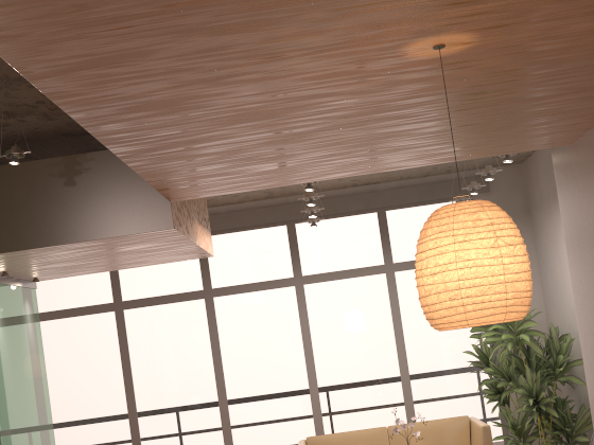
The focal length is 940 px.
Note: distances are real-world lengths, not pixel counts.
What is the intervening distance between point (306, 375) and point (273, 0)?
785cm

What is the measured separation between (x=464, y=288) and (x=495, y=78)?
1264mm

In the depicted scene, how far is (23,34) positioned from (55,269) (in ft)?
16.1

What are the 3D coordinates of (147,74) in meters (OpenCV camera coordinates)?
(-0.52, -0.52, 3.33)

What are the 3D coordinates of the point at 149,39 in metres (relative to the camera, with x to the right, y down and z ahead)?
(-0.46, -0.57, 2.98)

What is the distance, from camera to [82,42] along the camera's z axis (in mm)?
2922

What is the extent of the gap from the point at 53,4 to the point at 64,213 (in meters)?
3.65

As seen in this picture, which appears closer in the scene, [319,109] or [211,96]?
[211,96]

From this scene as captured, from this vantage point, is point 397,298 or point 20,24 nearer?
point 20,24

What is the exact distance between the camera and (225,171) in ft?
17.4

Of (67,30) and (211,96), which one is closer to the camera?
(67,30)

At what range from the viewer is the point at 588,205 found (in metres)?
5.80

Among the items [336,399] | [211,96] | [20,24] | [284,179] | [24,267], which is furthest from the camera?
[336,399]

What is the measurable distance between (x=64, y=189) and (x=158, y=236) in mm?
696

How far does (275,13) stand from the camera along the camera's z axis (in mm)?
2904

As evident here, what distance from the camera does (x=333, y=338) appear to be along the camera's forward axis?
10.3 meters

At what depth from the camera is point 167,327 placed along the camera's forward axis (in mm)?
10395

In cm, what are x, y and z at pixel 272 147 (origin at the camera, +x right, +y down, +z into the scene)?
(-13, -38, 485)

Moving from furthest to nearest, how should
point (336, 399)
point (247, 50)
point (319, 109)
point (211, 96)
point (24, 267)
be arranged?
1. point (336, 399)
2. point (24, 267)
3. point (319, 109)
4. point (211, 96)
5. point (247, 50)

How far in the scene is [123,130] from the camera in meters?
4.07

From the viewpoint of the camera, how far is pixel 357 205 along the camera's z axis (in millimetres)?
10453

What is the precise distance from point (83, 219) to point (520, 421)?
5.24m

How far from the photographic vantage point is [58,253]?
6.51 m
